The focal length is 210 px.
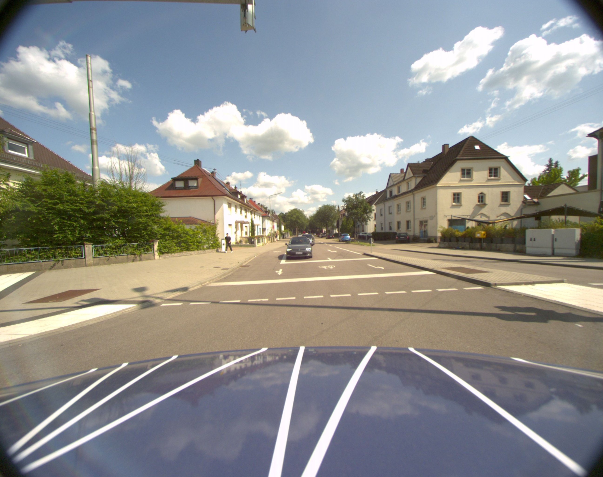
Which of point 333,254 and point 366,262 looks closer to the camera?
point 366,262

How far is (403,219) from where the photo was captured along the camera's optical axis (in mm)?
34639

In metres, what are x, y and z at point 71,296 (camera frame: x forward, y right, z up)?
(6.43, -7.01, -1.68)

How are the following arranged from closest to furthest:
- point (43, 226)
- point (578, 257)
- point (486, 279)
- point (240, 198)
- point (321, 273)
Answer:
point (486, 279) → point (321, 273) → point (43, 226) → point (578, 257) → point (240, 198)

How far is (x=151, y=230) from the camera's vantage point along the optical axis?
13289 millimetres

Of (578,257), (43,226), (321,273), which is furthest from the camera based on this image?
(578,257)

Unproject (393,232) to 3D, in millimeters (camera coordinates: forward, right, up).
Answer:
(36972, 15774, 1463)

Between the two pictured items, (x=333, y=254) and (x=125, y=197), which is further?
(x=333, y=254)

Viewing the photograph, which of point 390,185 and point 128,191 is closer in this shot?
point 128,191

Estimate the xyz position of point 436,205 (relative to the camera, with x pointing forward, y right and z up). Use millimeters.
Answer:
(26079, 16479, 4326)

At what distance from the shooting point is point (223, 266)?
1194cm

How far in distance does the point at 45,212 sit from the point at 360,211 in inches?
1162

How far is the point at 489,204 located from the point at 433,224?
6.68m

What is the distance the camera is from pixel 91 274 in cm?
971

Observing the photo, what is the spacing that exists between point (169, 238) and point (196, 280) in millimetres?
8328

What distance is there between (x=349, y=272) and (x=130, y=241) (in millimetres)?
13097

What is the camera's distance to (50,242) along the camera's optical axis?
10185 millimetres

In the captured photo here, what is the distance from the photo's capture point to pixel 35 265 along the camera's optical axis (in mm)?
9886

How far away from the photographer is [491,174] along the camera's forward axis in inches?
1104

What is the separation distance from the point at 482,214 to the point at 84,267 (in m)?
36.8

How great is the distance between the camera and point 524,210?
84.7 feet

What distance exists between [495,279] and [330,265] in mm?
6539

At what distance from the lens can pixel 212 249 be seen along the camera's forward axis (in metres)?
18.0
